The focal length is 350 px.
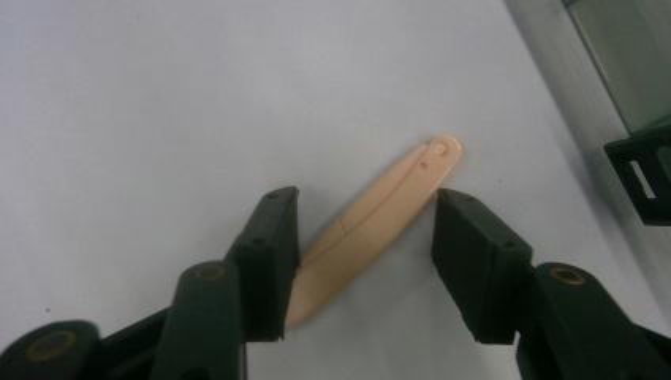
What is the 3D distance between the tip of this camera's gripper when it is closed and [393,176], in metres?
0.01

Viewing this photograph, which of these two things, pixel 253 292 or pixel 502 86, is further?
pixel 502 86

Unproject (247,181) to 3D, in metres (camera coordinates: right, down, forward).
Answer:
(-0.028, -0.003, 0.110)

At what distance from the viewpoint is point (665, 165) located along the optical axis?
0.286 ft

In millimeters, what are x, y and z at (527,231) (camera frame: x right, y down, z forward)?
(62, 13, 110)

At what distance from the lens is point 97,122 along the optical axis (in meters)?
0.11

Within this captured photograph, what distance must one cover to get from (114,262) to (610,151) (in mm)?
159

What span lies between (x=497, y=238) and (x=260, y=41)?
0.296ft

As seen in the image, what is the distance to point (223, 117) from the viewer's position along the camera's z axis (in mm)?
110

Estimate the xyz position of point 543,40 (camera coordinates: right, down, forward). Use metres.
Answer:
(0.066, -0.047, 0.108)

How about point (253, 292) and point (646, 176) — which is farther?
point (646, 176)

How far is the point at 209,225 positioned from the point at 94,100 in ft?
0.18

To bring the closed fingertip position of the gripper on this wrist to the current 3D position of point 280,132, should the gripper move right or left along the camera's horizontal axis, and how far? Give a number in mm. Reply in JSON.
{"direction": "left", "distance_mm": 26}

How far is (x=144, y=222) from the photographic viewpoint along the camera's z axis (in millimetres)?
111

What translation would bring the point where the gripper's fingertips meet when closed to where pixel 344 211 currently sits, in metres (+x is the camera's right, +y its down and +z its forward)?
(-0.006, 0.000, -0.002)

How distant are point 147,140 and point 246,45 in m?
0.04

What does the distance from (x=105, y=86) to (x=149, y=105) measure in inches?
0.62

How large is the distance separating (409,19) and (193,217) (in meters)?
0.09

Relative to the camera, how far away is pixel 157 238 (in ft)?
0.36

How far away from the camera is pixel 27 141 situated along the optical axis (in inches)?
4.38

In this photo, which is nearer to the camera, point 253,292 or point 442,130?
point 253,292

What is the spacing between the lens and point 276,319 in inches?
2.76

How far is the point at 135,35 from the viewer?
110mm

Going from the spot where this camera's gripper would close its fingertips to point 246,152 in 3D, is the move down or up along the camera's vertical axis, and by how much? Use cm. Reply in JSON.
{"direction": "up", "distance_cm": 1.8}

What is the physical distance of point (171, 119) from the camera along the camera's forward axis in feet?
0.36
